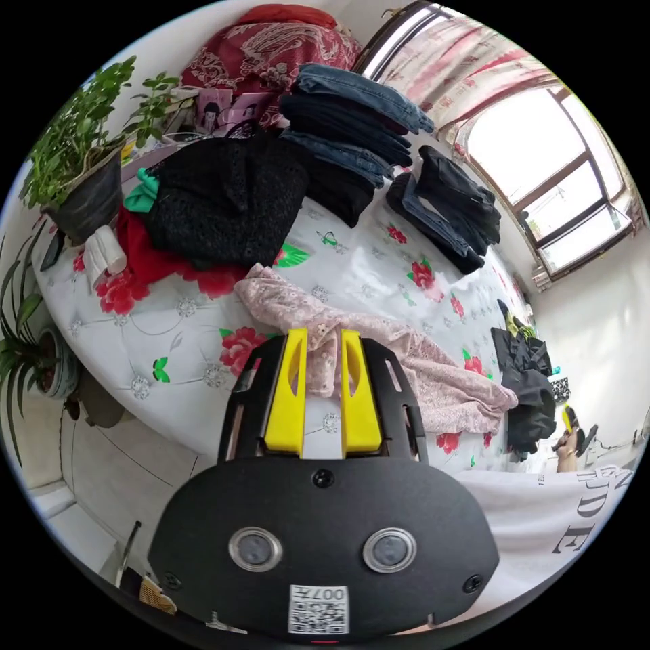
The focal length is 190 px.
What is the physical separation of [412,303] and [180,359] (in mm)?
495

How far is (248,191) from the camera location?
250 millimetres

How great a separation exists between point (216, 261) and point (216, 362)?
0.149 metres

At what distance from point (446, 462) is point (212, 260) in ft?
2.165

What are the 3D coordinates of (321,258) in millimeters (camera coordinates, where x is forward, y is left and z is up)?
(379, 15, 148)

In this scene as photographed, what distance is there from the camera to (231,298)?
11.00 inches

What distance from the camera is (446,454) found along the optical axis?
0.367 m

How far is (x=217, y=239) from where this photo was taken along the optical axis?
0.754 ft

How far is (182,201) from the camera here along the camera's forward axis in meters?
0.186

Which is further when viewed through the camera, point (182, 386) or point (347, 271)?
point (347, 271)

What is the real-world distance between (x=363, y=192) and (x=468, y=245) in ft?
1.473

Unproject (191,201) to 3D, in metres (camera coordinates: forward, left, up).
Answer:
(0.197, 0.202, 0.189)

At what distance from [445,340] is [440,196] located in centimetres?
43.5

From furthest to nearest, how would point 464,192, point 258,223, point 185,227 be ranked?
point 464,192
point 258,223
point 185,227

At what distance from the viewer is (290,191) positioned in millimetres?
303

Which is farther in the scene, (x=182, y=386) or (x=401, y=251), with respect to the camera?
(x=401, y=251)

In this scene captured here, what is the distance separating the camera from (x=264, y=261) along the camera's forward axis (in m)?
0.292

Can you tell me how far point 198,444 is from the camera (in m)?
0.196

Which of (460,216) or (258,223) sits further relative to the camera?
(460,216)

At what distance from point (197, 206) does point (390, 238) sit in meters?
0.498

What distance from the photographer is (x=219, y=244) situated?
23.4cm

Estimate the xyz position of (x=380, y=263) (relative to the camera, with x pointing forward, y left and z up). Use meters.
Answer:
(0.454, -0.131, 0.169)

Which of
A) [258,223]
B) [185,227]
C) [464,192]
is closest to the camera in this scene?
[185,227]
